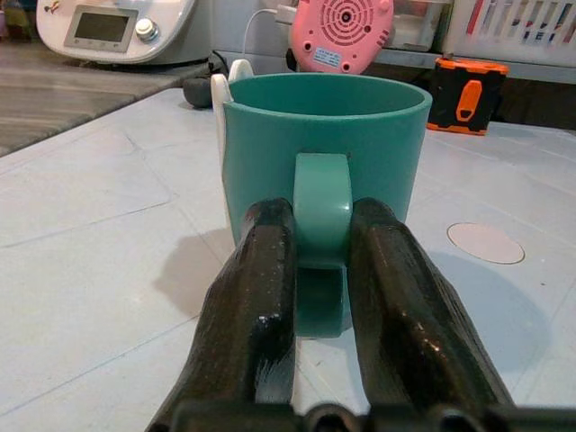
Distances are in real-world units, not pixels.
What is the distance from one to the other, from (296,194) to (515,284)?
0.166m

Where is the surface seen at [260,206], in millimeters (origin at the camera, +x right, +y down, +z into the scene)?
(-7, -1, 93)

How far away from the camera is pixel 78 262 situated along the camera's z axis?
182 millimetres

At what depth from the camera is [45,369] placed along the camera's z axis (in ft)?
0.421

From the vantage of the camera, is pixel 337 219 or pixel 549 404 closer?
pixel 337 219

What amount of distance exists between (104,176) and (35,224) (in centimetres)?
7.4

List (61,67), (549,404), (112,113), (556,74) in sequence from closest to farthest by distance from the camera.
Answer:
(549,404) < (112,113) < (556,74) < (61,67)

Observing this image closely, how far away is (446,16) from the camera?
533 mm

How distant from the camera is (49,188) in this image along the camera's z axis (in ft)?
0.820

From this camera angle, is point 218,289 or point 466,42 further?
point 466,42

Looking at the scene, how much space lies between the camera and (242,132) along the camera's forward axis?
11.8 cm

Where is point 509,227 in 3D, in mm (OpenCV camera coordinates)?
(156, 11, 257)

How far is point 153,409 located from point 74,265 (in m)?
0.095

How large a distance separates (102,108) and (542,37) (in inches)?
23.16

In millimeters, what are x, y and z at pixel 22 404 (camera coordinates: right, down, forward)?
(-85, 62, 117)

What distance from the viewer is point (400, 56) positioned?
0.546 m

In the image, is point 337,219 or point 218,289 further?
point 337,219

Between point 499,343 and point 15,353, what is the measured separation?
193mm

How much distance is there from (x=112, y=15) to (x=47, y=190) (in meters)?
0.541

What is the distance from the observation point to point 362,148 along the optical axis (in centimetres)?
10.8

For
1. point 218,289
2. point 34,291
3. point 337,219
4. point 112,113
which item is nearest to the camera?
point 218,289

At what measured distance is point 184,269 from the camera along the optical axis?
0.184m

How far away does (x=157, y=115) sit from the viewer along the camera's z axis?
0.439 metres
